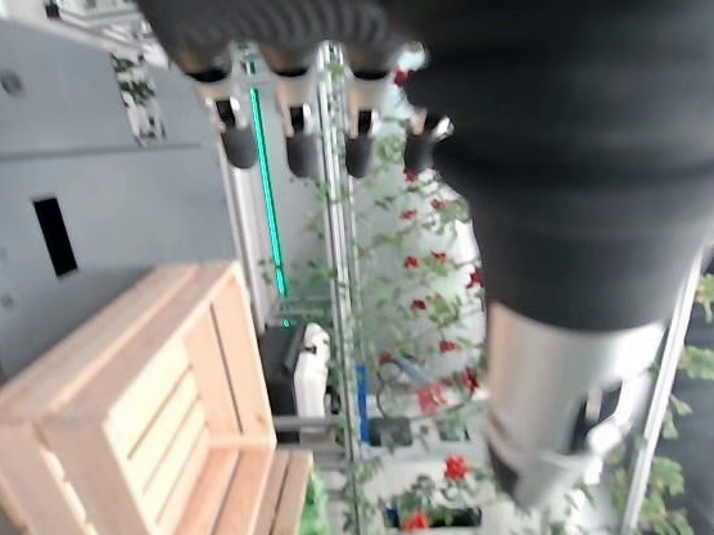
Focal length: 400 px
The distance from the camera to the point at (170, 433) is 41 centimetres.
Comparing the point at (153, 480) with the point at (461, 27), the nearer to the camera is the point at (461, 27).
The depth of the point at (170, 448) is 40 centimetres.
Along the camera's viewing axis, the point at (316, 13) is 8 centimetres out.
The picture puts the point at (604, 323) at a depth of 7 centimetres.
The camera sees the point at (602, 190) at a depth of 6 centimetres.
